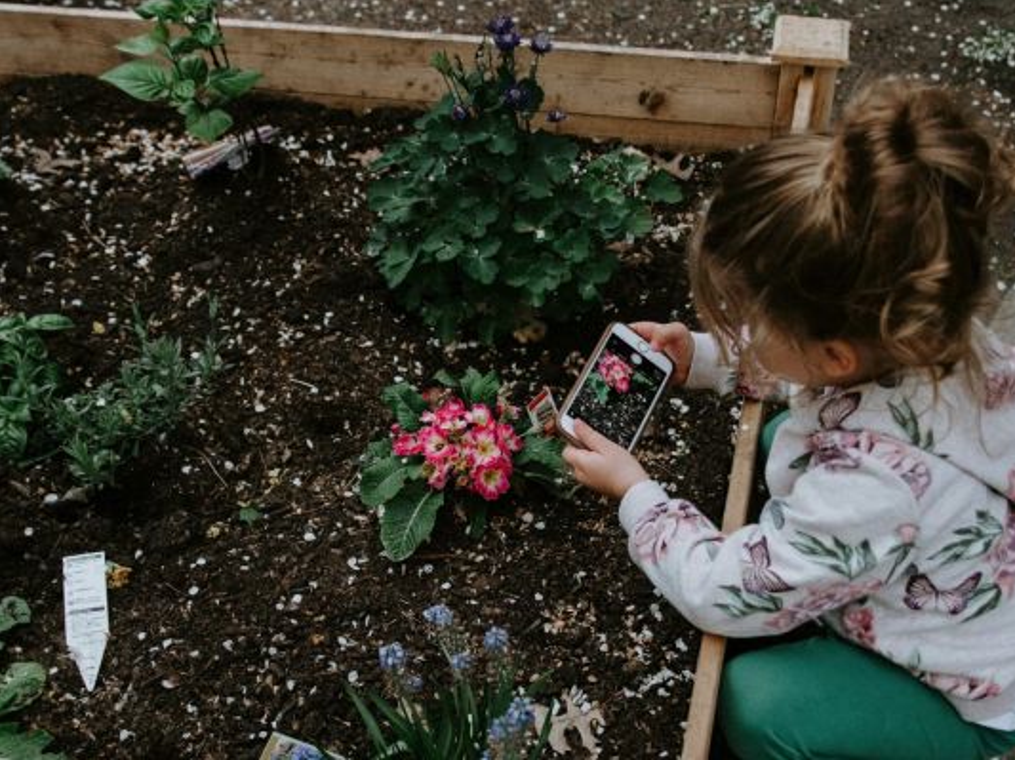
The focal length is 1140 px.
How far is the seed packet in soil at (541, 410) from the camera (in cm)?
243.9
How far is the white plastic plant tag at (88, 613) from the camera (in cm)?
223.6
